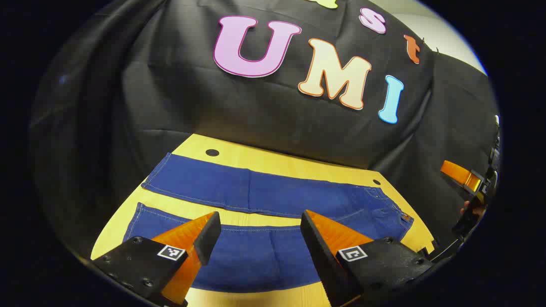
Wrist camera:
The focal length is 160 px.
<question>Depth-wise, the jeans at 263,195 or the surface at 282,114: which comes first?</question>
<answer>Depth-wise, of the jeans at 263,195 and the surface at 282,114, the nearer is the jeans at 263,195.</answer>
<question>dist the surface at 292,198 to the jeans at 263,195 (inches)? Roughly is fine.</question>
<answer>A straight line from the surface at 292,198 to the jeans at 263,195 would be 4 in long.</answer>
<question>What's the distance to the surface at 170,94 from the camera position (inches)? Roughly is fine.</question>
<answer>The camera is separated from the surface at 170,94 by 22 in.</answer>
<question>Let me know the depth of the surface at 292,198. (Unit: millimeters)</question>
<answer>The surface at 292,198 lies at roughly 474 mm from the camera.</answer>
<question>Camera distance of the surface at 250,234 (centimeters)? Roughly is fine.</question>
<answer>The range from the camera to the surface at 250,234 is 31 cm.</answer>
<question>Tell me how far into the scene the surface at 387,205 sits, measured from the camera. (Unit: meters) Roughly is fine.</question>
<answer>The surface at 387,205 appears at a camera distance of 0.53 m.</answer>
